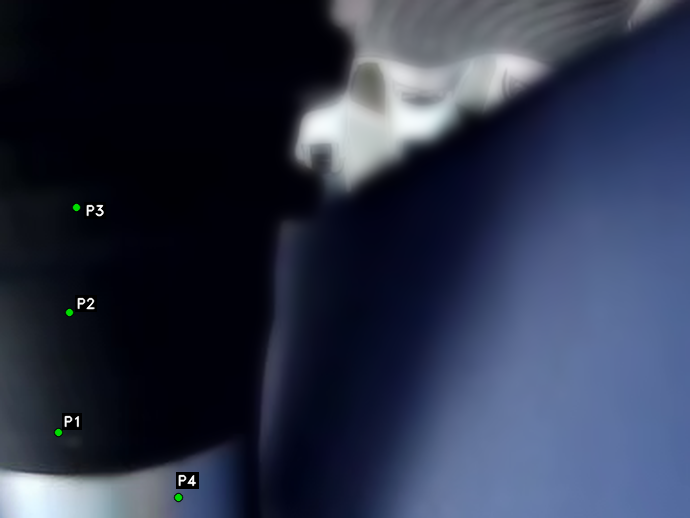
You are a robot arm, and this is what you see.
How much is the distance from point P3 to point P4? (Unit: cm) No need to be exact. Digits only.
4
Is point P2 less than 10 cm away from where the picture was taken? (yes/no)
yes
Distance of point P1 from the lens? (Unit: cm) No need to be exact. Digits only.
7
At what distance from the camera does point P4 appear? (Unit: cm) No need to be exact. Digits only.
7
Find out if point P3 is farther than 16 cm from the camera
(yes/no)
no
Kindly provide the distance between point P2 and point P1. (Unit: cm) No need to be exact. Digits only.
2
